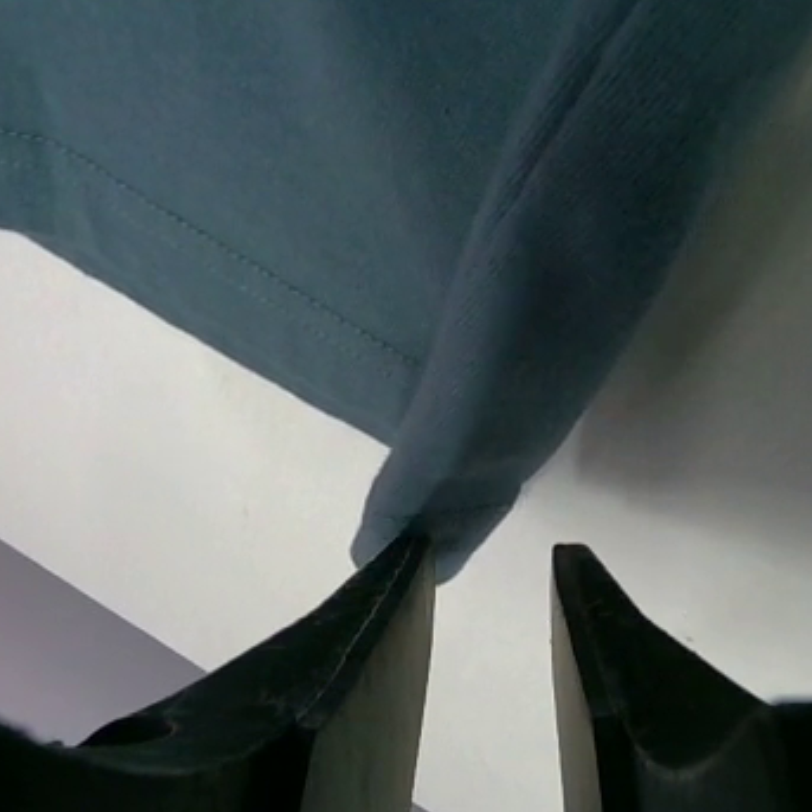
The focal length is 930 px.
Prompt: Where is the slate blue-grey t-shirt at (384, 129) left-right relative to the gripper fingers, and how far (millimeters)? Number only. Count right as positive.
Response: -13

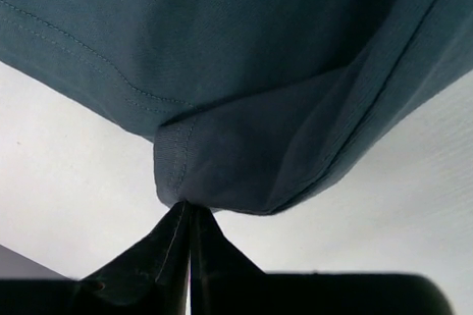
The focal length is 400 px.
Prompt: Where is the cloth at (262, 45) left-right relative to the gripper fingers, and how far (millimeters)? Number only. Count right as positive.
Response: 23

